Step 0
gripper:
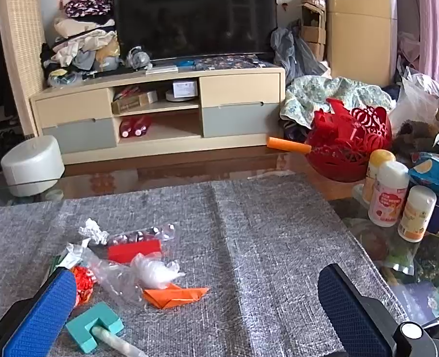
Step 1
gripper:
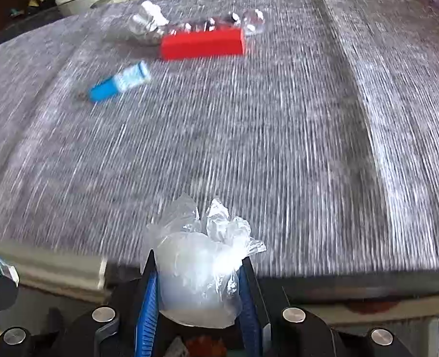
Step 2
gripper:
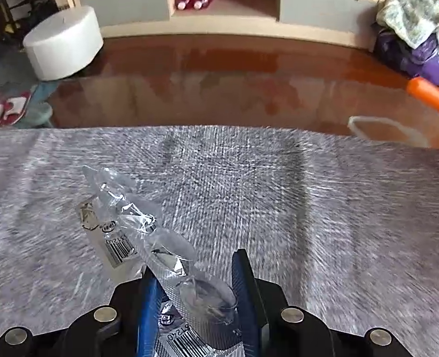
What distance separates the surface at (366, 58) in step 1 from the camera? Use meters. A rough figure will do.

0.24 metres.

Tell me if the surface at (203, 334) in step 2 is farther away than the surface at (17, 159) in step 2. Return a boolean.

False

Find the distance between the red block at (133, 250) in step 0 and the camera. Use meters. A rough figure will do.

0.40 metres.

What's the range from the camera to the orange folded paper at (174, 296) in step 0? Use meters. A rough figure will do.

0.34 metres.

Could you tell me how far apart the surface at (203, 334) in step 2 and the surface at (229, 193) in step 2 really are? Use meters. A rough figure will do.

0.17 metres.

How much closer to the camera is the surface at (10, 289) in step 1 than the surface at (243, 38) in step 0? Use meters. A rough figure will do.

1.71 metres.

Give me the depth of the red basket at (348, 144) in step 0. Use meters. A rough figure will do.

0.53 metres.

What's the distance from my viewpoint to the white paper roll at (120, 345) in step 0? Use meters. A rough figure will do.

0.28 metres.

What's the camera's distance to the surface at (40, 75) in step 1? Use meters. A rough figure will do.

0.32 metres.

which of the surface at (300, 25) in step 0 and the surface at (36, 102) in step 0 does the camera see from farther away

The surface at (300, 25) in step 0.

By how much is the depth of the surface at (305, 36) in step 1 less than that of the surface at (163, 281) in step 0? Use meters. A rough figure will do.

0.08 metres.

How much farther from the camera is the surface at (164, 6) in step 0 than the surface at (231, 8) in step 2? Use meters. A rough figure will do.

0.40 metres.

